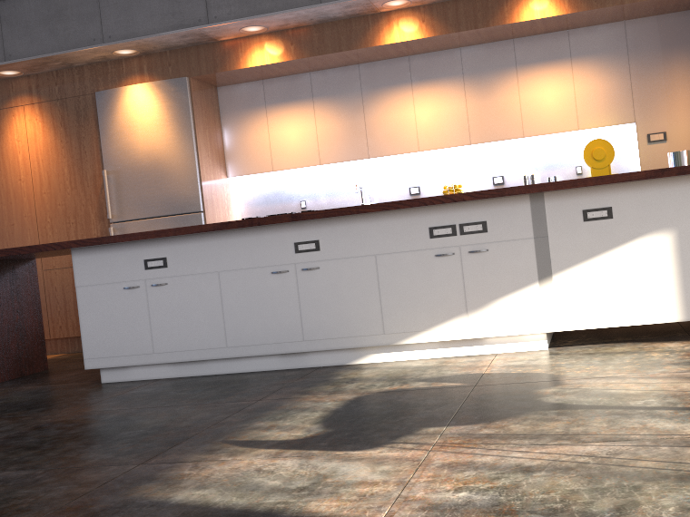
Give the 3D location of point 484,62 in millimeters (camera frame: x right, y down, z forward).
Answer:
(1264, -1787, 7223)

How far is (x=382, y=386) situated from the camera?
4061mm

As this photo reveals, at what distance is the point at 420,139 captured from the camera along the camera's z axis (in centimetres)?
742

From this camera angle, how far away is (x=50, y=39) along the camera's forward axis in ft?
24.0

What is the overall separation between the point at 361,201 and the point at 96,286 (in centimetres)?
302

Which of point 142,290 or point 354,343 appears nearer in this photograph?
point 354,343

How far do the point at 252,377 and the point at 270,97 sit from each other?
371cm

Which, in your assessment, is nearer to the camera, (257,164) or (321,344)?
(321,344)

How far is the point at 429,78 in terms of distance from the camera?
7.38m

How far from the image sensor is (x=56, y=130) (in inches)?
311

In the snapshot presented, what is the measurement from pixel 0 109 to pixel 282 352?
471cm

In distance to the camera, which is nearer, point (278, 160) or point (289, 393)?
point (289, 393)

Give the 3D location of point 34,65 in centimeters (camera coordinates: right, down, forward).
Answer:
(-286, -178, 765)

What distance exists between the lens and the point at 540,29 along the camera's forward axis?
690 cm

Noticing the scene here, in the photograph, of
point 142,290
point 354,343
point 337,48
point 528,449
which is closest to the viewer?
point 528,449

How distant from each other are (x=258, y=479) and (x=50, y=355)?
237 inches

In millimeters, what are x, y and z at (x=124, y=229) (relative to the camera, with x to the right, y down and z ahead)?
(-2049, -268, 7680)

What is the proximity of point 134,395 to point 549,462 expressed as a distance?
2.99 m

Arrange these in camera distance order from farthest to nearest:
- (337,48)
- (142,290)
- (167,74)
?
1. (167,74)
2. (337,48)
3. (142,290)

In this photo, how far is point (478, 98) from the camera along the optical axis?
23.8ft

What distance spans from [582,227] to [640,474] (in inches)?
98.1

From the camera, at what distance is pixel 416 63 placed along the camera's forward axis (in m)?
7.41

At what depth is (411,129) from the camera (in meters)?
7.45
